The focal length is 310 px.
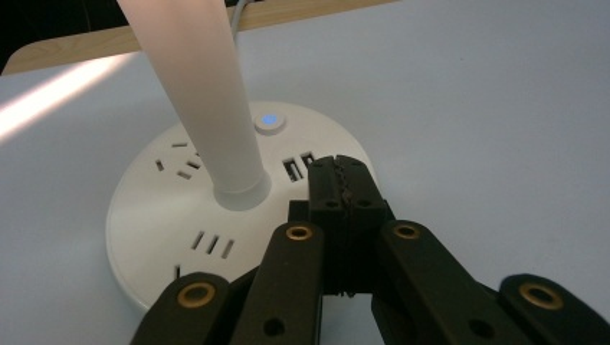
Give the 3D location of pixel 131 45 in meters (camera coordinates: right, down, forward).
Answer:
(-0.174, -0.128, 0.310)

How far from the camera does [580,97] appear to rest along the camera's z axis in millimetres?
203

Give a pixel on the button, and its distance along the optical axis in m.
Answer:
[268, 121], 0.157 m

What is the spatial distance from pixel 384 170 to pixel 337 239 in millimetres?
105

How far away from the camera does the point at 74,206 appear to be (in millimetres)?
171

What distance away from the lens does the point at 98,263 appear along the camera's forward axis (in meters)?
0.15

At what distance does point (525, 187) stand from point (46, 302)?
0.786ft

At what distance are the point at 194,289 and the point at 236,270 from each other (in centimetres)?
5.5

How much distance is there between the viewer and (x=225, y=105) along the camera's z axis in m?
0.09

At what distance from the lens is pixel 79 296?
0.14 m

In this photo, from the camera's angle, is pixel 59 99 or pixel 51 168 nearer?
pixel 51 168

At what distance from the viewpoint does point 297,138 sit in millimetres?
153

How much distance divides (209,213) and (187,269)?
24 mm

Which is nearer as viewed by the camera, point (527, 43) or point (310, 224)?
point (310, 224)

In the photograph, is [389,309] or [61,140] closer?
[389,309]

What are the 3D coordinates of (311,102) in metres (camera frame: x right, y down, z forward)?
(0.004, -0.048, 0.213)

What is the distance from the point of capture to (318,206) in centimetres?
7.9

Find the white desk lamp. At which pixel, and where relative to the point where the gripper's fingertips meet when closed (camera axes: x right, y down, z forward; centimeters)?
[209, 108], offset (-3.7, -2.6, -2.4)

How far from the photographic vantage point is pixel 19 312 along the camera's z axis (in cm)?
13.7
